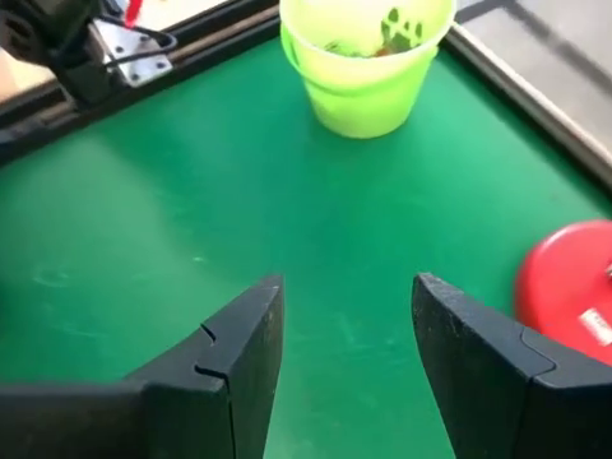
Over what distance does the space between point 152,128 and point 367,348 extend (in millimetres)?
327

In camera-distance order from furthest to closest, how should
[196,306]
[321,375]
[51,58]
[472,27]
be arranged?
1. [472,27]
2. [51,58]
3. [196,306]
4. [321,375]

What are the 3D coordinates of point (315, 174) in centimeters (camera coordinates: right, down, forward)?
(1.0, -5.5, 41.3)

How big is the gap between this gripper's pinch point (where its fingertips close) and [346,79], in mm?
265

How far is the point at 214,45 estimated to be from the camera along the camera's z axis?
1.602ft

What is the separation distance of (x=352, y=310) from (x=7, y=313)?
309 millimetres

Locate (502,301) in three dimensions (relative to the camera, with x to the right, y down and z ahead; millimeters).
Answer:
(166, 61, 341)

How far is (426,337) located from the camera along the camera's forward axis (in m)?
0.10

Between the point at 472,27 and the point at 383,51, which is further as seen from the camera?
the point at 472,27

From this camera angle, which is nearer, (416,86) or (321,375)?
(321,375)

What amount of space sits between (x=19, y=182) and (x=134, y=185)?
128 millimetres

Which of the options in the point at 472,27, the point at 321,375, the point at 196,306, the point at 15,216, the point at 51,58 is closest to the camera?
the point at 321,375

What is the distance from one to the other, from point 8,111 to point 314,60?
0.36m

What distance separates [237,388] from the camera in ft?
0.21

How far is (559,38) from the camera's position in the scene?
1584mm

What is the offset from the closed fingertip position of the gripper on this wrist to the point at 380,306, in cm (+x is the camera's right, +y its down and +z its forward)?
(4.9, 4.7, 24.0)

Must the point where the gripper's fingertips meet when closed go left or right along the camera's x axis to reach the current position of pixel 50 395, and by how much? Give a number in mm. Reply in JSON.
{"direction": "left", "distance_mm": 37}

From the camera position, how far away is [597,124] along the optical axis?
139.0cm

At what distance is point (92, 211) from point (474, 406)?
42.4 cm

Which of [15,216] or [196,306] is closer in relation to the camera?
[196,306]

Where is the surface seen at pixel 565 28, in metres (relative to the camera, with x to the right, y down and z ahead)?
(1.043, -0.806, 1.606)

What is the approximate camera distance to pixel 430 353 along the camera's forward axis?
0.09m

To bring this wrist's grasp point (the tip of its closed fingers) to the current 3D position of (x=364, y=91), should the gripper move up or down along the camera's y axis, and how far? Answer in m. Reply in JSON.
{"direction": "up", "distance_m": 0.134}

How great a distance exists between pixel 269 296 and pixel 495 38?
1864mm

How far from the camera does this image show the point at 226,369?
2.43 inches

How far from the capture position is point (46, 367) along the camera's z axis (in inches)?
13.87

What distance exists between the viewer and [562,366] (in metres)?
0.06
